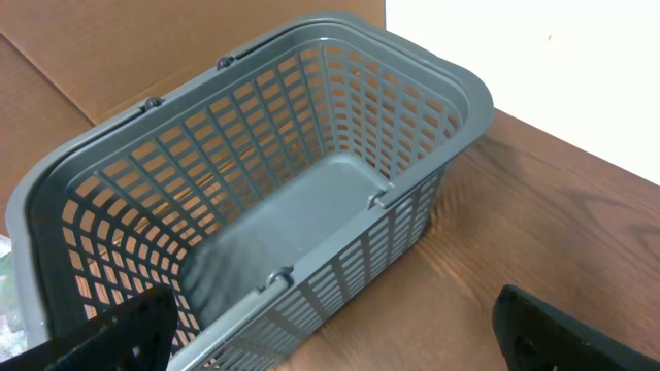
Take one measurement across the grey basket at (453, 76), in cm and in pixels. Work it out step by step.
Physical span ≈ 42.1 cm
Opposite edges: (29, 332), (482, 82)
Apparent span = sqrt((482 - 29)^2 + (332 - 82)^2) = 517 px
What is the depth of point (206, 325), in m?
0.49
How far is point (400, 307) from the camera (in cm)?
48.2
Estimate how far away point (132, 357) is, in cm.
8.1
